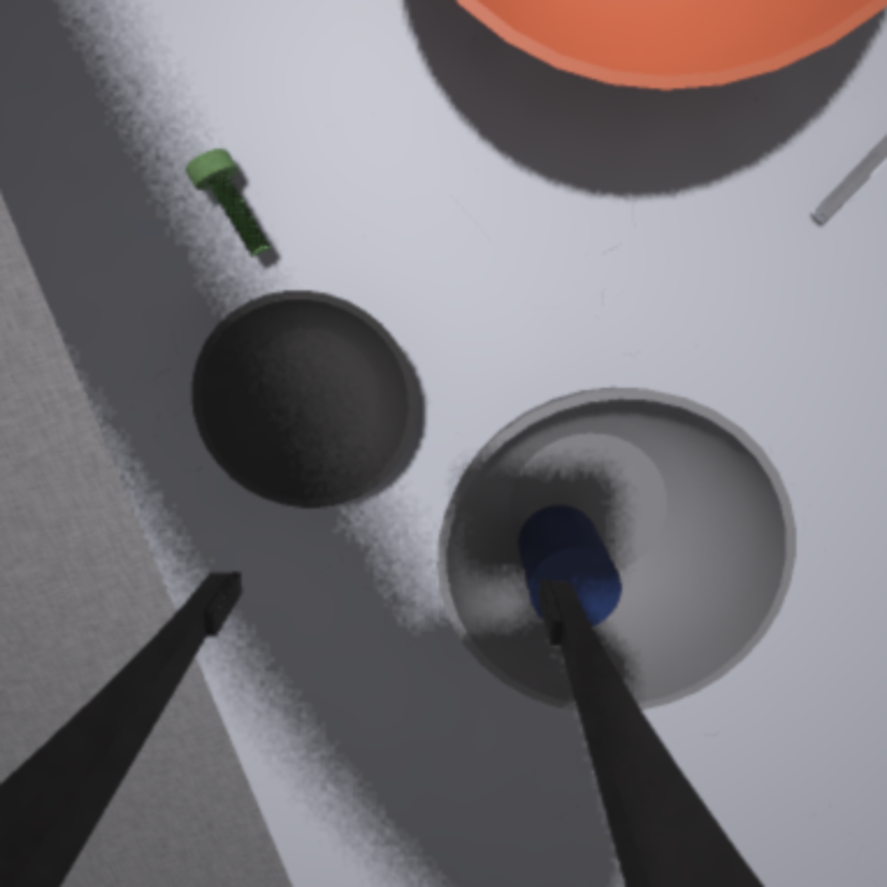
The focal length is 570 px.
What forward distance along the gripper's pointing direction separates the fingertips from the cylinder, in m? Just the number. 0.056
Check the distance from my fingertips to the bowl seen at (653, 516). In m, please. Just the number. 0.129
how far forward along the gripper's pointing direction is the bowl seen at (305, 398) relative to the finger tips
In m, please. Just the number. 0.089
Would the bolt remain out ahead of the end effector after it moves 0.13m forward? Reply YES or NO. NO
Is the tool tip left of the bolt? Reply YES or NO. NO
